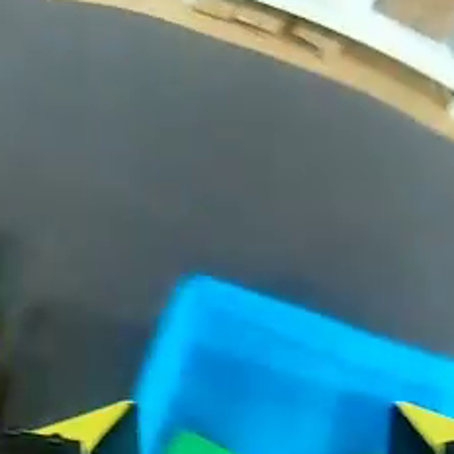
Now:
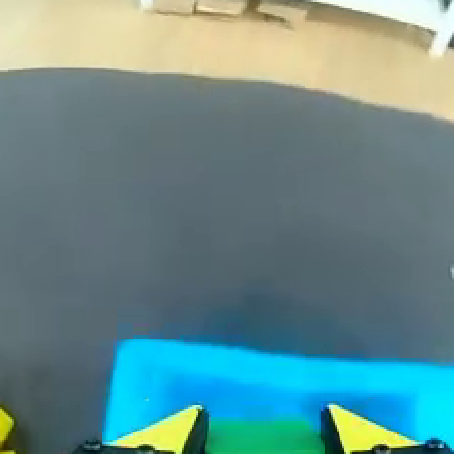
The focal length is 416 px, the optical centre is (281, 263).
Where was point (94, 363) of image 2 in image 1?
[108, 312]
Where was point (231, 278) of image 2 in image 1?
[277, 256]
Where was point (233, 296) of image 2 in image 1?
[276, 274]
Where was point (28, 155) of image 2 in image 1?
[79, 83]
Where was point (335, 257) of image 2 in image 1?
[381, 259]
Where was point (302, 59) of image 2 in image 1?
hidden
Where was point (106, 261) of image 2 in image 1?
[145, 207]
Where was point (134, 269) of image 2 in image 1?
[174, 222]
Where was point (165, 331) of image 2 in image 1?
hidden
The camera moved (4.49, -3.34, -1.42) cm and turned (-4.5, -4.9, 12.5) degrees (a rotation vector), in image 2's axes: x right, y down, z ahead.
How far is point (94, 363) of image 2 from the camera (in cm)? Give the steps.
Match in image 1: (108, 312)
Lens distortion: too large to triangulate
Depth ≈ 22.8 cm
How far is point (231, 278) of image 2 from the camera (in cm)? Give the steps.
Match in image 1: (277, 256)
Lens distortion: small
Corrected for the turn = (277, 256) rotated by (4.5, 4.9, -12.5) degrees = (307, 221)
Shift in x = 307 - 231 = 76 px
Pixels from centre = 307 - 281 = 26 px
Depth = (focal length × move right - pixels from centre × move ahead) / shift = (416 × 4.49 - 26 × (-1.42)) / 76 = (1867.84 - (-36.92)) / 76 = 1904.76 / 76 = 25.1 cm
